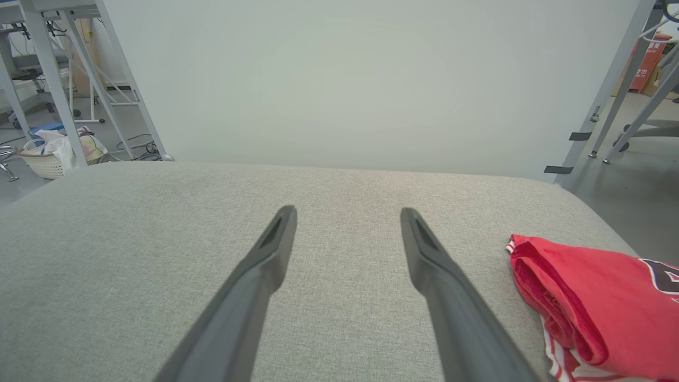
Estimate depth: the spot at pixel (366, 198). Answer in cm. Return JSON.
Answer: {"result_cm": 42.7}
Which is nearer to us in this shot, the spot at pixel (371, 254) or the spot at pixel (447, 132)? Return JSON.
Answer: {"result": "spot at pixel (371, 254)"}
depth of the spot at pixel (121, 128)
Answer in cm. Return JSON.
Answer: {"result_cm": 138.2}
